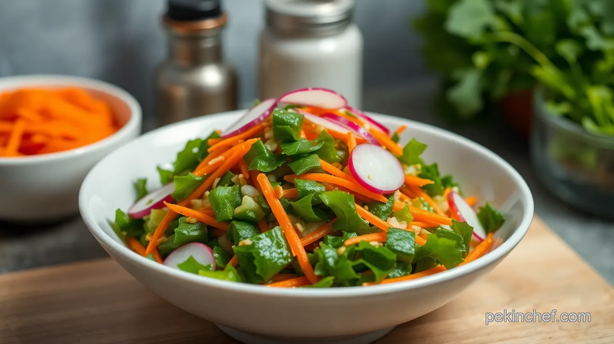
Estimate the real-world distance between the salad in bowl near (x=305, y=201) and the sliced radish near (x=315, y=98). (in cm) 8.6cm
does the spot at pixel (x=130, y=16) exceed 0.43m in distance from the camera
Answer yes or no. Yes
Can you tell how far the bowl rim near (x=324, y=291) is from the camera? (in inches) 16.2in
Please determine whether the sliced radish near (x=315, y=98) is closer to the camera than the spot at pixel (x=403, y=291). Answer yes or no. No
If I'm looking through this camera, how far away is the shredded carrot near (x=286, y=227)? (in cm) 45.2cm
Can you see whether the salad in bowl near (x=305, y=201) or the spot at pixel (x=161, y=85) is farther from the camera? The spot at pixel (x=161, y=85)
